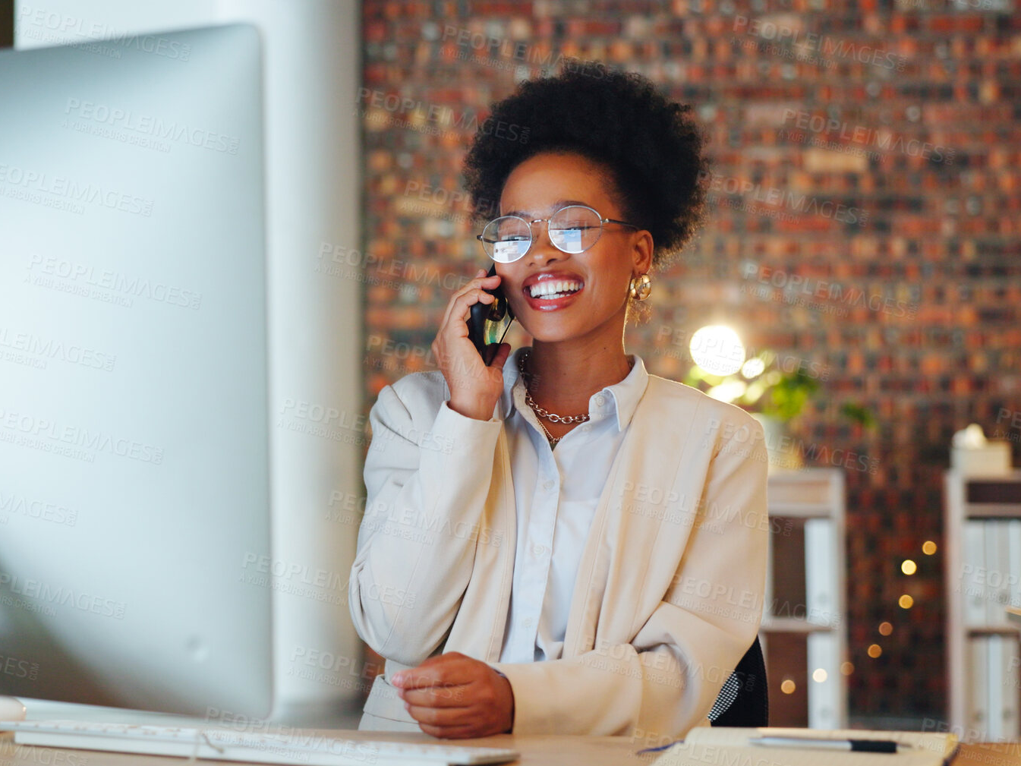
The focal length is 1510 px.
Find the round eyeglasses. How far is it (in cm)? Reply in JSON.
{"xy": [560, 232], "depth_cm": 168.9}
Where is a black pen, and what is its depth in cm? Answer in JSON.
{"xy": [827, 745], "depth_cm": 114.4}
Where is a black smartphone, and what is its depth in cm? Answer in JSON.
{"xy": [491, 321], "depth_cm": 173.1}
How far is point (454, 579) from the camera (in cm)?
157.5
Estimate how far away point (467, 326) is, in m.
1.673
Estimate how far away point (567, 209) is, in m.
1.699
